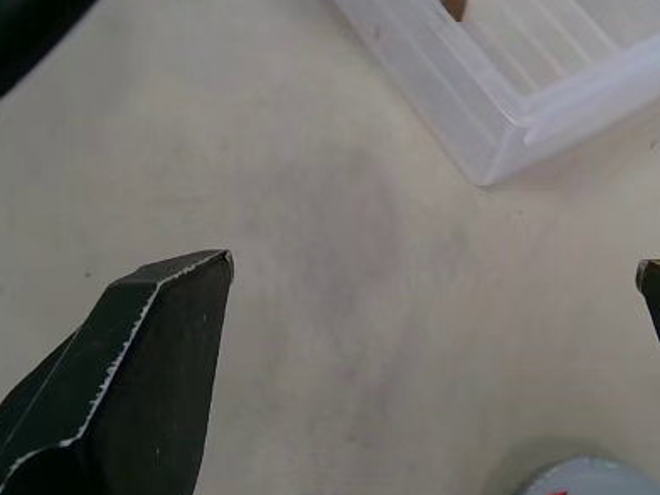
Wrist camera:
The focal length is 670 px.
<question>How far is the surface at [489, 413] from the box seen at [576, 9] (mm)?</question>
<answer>152 millimeters</answer>
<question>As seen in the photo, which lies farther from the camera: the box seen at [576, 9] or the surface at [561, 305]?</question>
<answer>the box seen at [576, 9]</answer>
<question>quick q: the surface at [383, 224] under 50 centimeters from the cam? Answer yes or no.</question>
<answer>yes</answer>
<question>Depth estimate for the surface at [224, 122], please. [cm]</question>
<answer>20.0 centimeters</answer>
